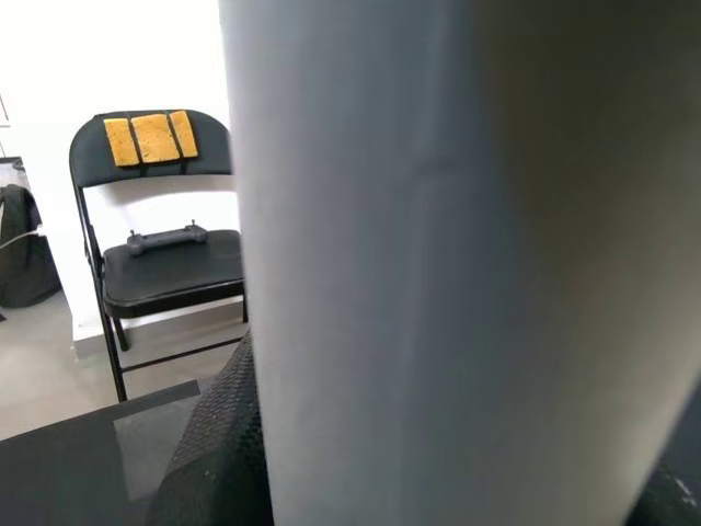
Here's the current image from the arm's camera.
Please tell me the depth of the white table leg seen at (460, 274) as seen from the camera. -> It's 4.6 cm away.
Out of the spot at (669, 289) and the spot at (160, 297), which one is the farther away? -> It's the spot at (160, 297).
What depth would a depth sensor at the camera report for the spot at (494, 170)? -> Roughly 4.2 cm from the viewpoint.
